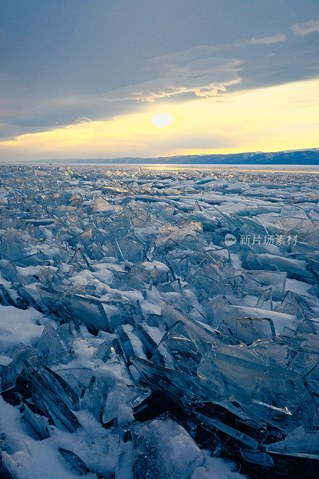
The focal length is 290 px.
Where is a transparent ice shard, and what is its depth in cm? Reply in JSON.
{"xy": [261, 390], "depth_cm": 142.1}
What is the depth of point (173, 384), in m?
1.506
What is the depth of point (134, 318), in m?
2.107
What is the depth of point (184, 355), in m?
1.627
